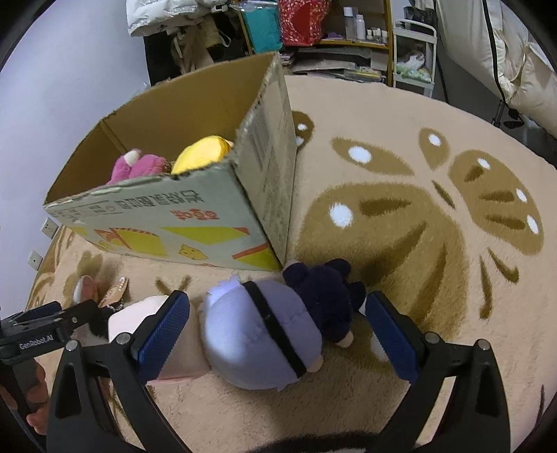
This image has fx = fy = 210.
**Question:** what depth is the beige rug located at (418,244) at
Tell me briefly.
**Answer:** Roughly 0.147 m from the viewpoint.

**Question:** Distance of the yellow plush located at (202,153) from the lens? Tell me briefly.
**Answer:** Roughly 0.176 m from the viewpoint.

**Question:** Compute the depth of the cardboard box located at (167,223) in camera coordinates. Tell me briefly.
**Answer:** Approximately 0.108 m.

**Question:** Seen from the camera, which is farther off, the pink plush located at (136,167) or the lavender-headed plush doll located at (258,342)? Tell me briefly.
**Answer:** the pink plush

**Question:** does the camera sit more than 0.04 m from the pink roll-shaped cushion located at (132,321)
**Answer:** Yes

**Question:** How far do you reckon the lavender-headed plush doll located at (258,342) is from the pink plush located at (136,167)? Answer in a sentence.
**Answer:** My estimate is 0.209 m.

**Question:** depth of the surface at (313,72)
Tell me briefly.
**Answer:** Maybe 0.841 m.

